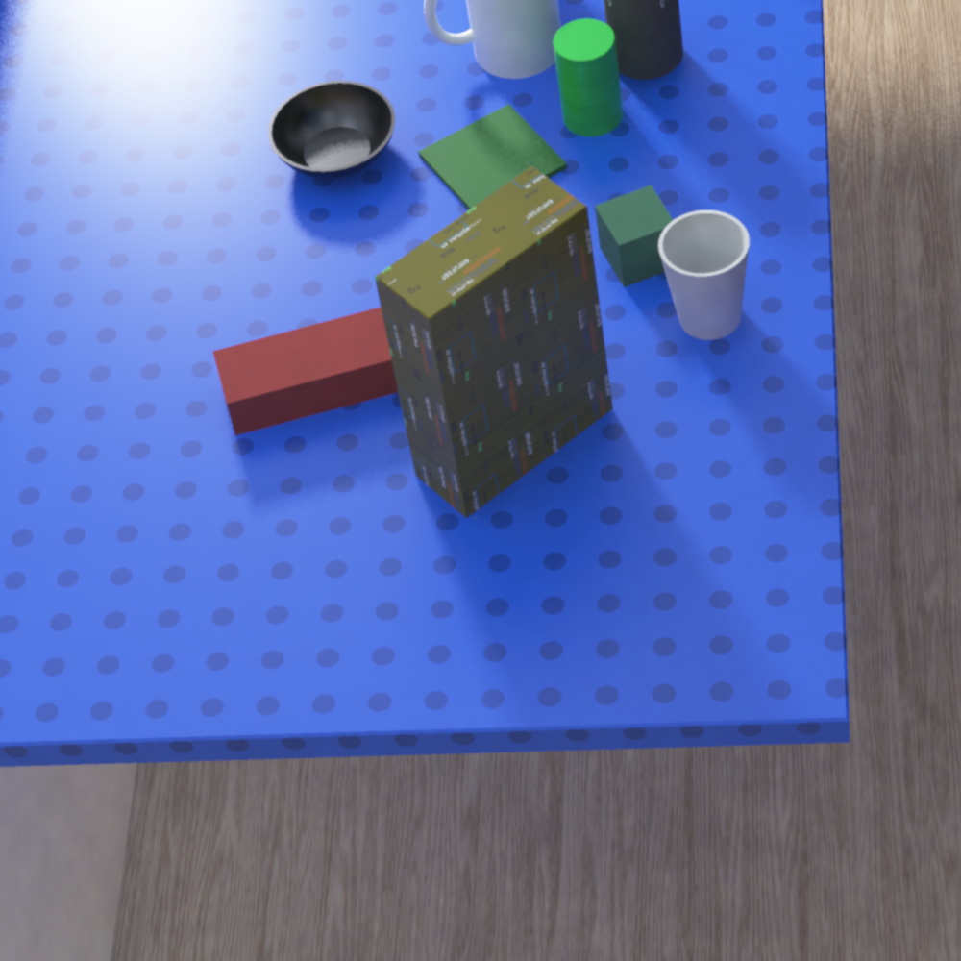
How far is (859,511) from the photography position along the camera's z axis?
327.1 centimetres

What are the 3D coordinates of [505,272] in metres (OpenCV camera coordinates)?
(0.017, -0.144, 2.181)

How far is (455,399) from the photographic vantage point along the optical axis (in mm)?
2226

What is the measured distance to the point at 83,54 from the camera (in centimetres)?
269.3

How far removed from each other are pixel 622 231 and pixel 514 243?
251mm

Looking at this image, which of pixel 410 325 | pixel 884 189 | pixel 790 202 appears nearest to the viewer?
pixel 410 325

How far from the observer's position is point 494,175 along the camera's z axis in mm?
2535

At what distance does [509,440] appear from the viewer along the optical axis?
2301mm

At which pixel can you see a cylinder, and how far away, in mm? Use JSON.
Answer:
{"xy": [588, 77], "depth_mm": 2506}

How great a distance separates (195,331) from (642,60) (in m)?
0.432

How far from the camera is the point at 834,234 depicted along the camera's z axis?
11.562ft

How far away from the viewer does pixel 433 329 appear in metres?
2.162

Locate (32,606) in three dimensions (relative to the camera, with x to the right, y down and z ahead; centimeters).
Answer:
(-33.0, 9.3, 231.5)

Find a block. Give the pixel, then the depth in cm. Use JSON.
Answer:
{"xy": [306, 371], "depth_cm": 238.0}

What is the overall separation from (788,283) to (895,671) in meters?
0.805

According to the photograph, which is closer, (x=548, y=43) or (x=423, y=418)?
(x=423, y=418)

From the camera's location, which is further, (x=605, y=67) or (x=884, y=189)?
(x=884, y=189)

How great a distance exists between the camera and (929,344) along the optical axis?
11.170ft

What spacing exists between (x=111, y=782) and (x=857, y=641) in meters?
0.757
